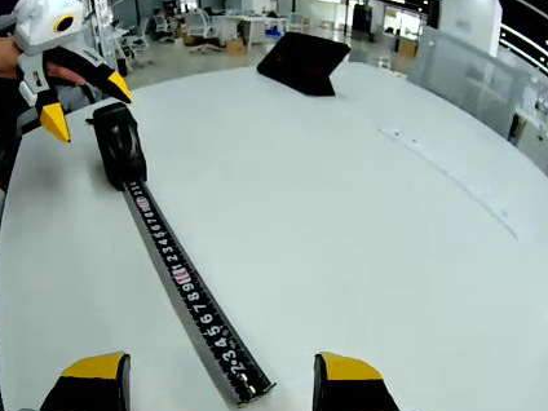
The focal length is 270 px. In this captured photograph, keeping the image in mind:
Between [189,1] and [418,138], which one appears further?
[189,1]

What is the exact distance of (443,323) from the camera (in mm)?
192

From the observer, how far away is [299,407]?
139mm

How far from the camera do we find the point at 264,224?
0.25 meters

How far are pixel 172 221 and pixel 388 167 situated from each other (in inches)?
11.37

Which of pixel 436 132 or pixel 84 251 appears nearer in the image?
pixel 84 251

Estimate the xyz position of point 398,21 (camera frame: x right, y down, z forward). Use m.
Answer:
(2.843, -3.851, 4.411)

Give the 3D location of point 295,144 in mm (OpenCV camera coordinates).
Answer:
(31, -84, 373)

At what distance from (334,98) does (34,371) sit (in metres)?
0.62

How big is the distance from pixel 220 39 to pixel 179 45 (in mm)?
833

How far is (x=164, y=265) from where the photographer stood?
19.8cm

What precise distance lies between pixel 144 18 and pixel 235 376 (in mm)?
6071

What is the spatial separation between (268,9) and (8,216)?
5965mm

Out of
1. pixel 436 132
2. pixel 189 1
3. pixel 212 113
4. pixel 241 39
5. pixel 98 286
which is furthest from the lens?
pixel 189 1

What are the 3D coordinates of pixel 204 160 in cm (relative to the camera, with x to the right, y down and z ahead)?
(-8.3, -5.5, 32.2)

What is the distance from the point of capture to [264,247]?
0.767ft

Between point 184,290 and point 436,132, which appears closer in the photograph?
point 184,290

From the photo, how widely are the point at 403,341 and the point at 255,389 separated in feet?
0.40

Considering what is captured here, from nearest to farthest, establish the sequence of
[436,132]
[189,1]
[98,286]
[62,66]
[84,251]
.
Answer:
[98,286]
[84,251]
[62,66]
[436,132]
[189,1]

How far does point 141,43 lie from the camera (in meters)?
3.97

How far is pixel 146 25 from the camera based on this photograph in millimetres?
4061

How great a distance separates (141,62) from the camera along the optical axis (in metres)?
3.39

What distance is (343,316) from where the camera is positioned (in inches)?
7.58
